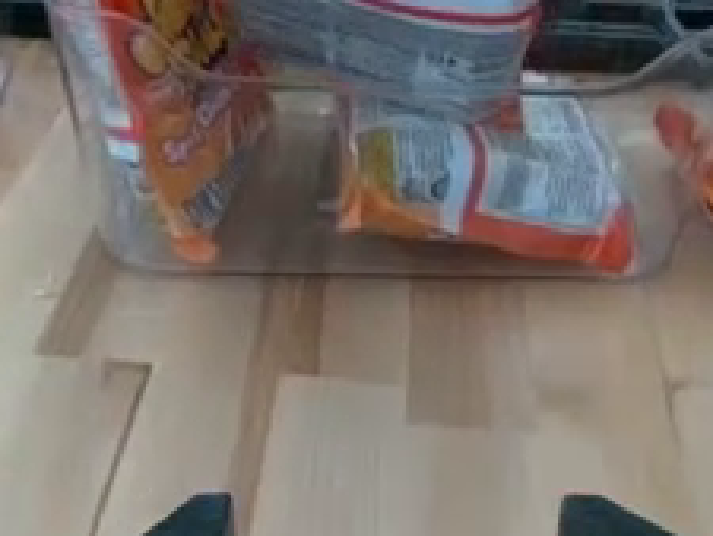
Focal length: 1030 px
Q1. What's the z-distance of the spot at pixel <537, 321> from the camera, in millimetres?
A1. 380 millimetres

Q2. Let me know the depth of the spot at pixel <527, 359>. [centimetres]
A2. 36.1 centimetres

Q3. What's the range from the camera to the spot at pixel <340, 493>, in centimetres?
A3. 30.3 centimetres

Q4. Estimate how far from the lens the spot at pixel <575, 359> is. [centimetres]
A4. 36.3 centimetres

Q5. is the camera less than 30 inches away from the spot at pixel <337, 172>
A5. yep

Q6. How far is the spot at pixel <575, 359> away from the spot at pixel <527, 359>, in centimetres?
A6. 1.7 centimetres

